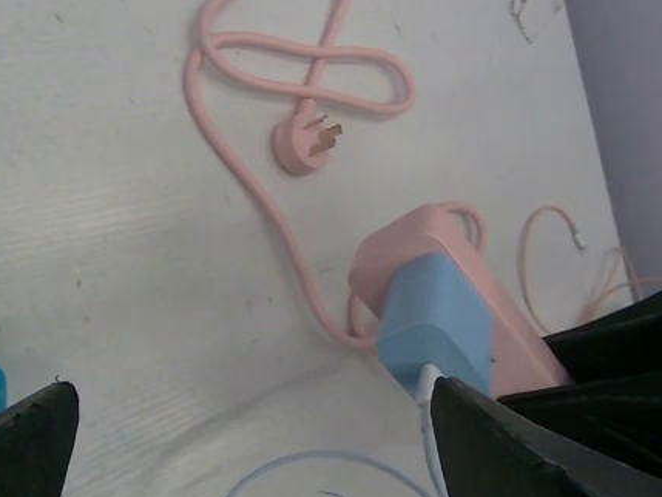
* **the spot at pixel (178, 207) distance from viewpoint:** 34 centimeters
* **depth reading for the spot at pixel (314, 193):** 40 centimeters
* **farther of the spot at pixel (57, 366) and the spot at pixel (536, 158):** the spot at pixel (536, 158)
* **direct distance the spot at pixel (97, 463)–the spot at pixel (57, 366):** 5 centimeters
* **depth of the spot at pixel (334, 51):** 42 centimeters
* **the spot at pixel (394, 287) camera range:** 23 centimeters
